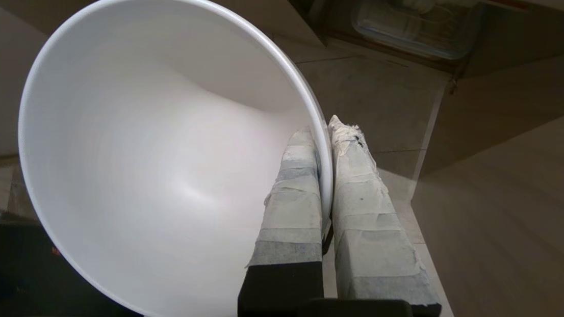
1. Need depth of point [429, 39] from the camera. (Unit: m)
About 0.818m
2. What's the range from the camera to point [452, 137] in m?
About 0.801m
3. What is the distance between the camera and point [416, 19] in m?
About 0.815m
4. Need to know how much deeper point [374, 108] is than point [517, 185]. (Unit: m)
About 0.697m
